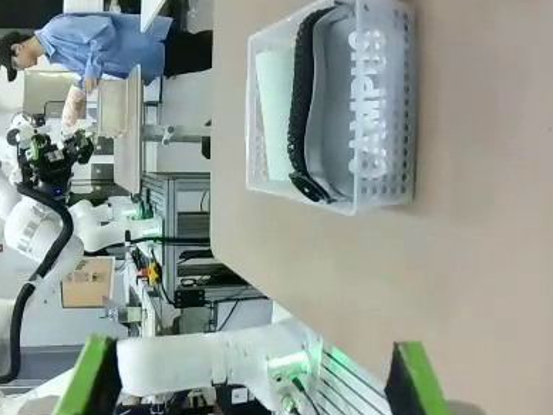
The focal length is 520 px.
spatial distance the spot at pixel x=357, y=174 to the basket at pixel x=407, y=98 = 9.1 cm.
